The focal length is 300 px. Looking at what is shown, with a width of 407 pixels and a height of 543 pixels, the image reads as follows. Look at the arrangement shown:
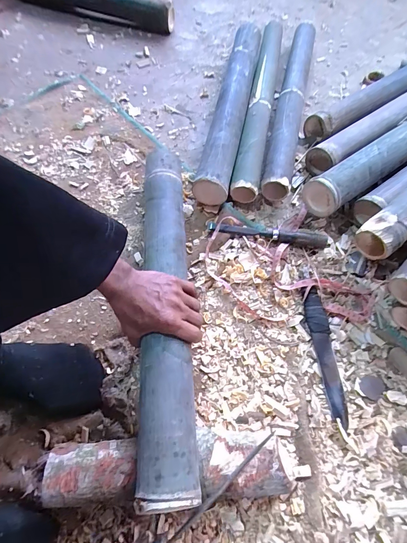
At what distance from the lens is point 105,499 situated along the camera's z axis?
382 mm

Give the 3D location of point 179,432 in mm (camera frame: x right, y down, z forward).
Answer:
(-29, 198, 367)

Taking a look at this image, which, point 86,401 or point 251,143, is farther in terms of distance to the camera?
point 251,143

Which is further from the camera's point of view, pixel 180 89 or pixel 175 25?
pixel 175 25

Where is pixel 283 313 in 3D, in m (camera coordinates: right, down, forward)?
(0.150, 0.078, 0.555)

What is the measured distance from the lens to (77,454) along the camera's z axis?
0.403 m

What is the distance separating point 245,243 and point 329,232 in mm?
188

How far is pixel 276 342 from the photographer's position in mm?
530

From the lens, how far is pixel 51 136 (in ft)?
2.432

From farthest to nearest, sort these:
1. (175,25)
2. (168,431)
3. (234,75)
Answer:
(175,25) > (234,75) > (168,431)

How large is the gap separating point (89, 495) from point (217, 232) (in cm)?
46.3

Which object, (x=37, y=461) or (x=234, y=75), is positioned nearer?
(x=37, y=461)

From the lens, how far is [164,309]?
0.413 m

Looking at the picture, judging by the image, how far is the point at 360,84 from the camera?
84.8 cm

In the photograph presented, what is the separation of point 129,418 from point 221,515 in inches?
7.42

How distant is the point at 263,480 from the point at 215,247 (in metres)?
0.394

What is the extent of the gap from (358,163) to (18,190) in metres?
0.621

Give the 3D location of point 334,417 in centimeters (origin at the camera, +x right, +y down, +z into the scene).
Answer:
(21.0, 23.3, 47.6)

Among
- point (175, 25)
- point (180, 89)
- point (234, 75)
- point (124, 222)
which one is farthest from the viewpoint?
point (175, 25)

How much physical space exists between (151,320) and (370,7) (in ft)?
4.394

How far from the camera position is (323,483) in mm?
442

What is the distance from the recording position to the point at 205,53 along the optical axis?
35.32 inches

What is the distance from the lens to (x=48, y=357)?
47.7 centimetres
